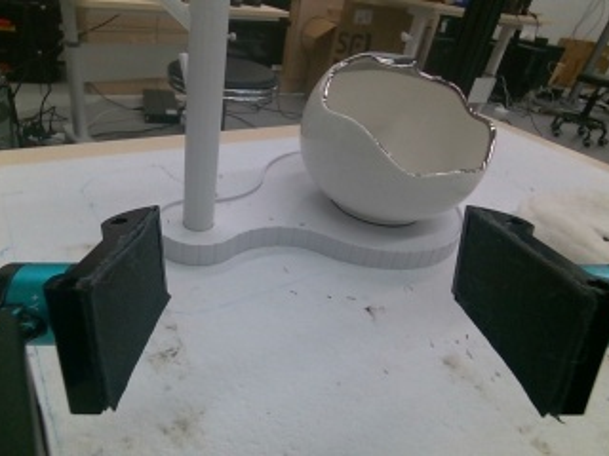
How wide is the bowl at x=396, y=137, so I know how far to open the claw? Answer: 12.4 cm.
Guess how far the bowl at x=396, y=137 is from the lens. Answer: 35.4 cm.
